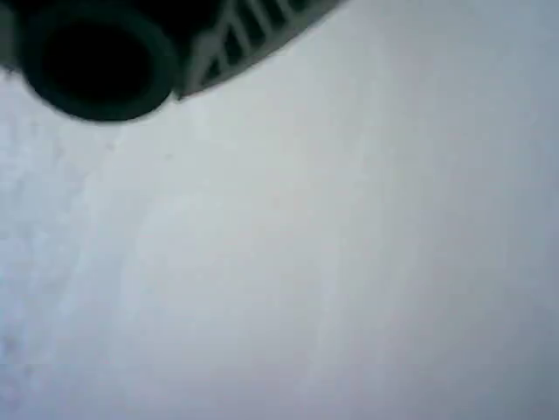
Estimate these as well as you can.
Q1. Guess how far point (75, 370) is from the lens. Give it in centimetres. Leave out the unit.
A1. 29.0

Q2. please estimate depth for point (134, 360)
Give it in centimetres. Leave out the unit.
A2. 28.6

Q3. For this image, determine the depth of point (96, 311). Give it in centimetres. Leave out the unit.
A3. 27.7

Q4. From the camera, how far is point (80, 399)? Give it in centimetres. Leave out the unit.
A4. 29.7

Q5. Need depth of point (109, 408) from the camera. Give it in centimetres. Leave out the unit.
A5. 29.7

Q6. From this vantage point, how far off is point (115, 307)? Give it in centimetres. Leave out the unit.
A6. 27.6

